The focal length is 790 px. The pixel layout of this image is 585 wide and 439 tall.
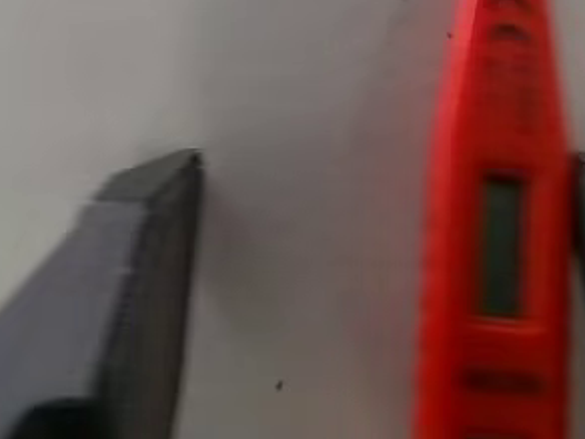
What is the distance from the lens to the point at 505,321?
9.1 cm

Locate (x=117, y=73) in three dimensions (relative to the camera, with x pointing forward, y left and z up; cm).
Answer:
(10.4, 2.3, 2.0)

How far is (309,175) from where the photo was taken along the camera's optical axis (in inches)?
4.06

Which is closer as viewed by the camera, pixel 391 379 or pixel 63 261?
pixel 63 261

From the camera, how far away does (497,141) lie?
92 millimetres

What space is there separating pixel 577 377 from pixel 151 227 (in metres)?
0.057

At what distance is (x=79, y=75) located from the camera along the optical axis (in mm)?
104

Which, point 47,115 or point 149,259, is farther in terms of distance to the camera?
point 47,115

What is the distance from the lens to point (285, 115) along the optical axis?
10.5 centimetres

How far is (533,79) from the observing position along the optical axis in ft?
0.304

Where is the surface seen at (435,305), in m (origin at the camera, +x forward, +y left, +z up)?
(0.091, -0.016, -0.010)

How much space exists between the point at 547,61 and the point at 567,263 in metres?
0.024

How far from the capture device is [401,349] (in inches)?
4.04

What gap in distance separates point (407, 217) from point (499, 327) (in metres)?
0.018

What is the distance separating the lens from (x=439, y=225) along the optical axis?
3.59 inches

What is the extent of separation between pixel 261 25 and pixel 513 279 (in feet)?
0.153

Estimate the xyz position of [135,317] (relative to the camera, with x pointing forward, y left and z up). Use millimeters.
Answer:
(70, 14, -8)

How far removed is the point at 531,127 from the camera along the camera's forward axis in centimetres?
9.2

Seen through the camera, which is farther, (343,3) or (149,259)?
(343,3)

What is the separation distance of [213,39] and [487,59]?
1.44 inches

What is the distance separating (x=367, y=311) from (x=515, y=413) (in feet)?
0.073
